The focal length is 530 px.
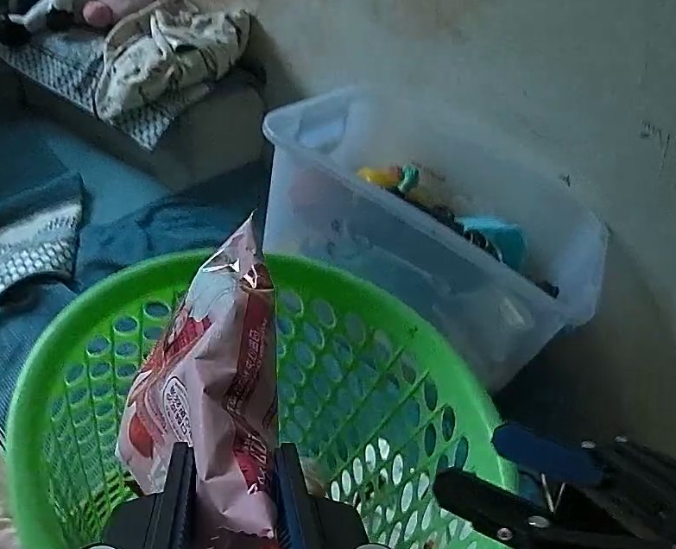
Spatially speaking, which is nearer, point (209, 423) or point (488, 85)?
point (209, 423)

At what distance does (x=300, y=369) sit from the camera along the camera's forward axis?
385mm

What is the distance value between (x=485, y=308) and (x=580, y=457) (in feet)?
1.199

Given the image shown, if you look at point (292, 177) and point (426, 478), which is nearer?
point (426, 478)

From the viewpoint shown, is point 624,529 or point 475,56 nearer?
point 624,529

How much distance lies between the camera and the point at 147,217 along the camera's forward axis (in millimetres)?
814

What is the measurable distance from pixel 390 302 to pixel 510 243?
18.13 inches

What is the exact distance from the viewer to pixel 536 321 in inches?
22.32

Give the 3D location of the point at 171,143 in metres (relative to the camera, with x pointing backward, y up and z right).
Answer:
(-0.846, 0.225, -0.272)

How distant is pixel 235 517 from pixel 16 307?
2.100ft

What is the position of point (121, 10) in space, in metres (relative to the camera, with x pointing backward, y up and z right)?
(-0.890, 0.531, -0.394)

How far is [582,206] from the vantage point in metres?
0.752

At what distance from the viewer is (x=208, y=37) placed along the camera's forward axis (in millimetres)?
853

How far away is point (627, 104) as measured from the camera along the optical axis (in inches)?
26.06

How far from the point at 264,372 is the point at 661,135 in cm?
75.3

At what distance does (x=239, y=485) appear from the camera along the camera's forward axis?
9.9 cm

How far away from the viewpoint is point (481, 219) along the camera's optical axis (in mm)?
802
